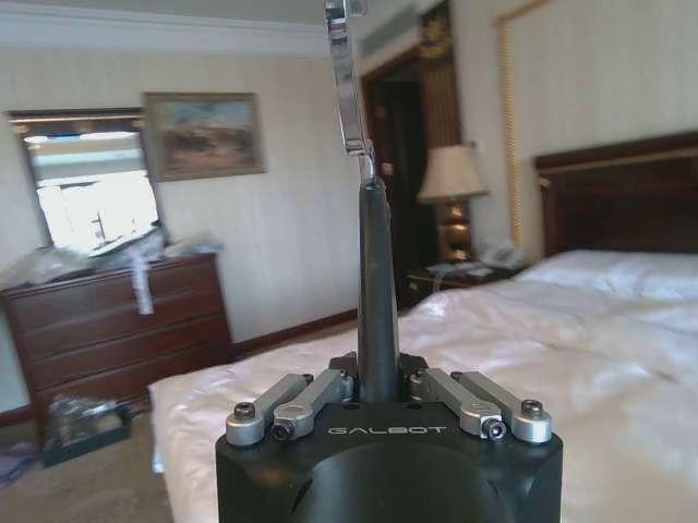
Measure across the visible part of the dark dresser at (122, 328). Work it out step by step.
Real size ≈ 84.8 cm
Opposite edges: (107, 274), (143, 405)
Size in pixels = √((143 − 107)² + (405 − 274)²) = 136 px
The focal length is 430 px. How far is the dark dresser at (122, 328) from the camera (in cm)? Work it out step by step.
Distance from the camera = focal length × real size / size in pixels = 430 × 84.8 / 136 = 268.1 cm
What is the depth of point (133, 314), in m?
2.60
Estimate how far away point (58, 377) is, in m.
2.43
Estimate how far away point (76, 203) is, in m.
2.79
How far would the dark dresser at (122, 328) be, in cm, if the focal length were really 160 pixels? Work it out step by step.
Distance from the camera = focal length × real size / size in pixels = 160 × 84.8 / 136 = 99.8 cm
